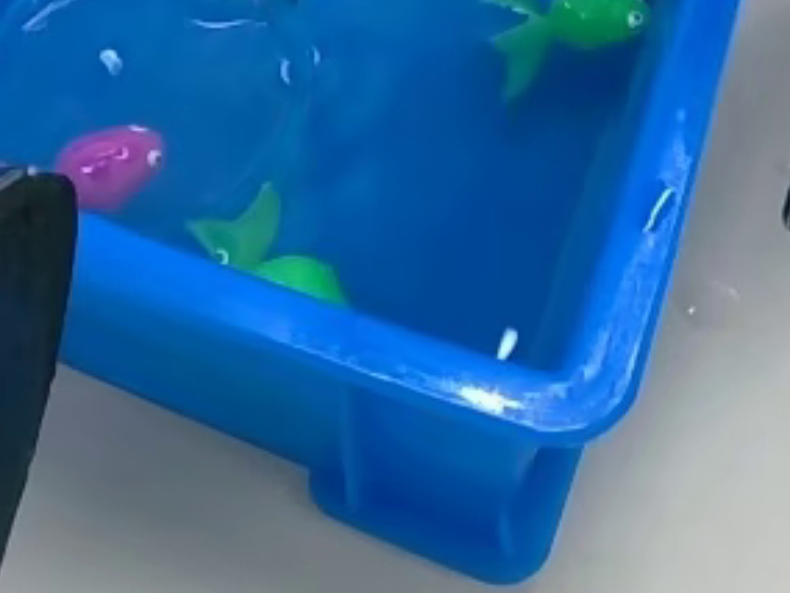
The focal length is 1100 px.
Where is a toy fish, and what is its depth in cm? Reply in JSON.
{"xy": [107, 162], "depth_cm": 21.2}
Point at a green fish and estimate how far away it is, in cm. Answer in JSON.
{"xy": [588, 15], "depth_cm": 24.9}
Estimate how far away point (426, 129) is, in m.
0.234
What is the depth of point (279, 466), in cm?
20.5
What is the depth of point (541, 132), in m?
0.237
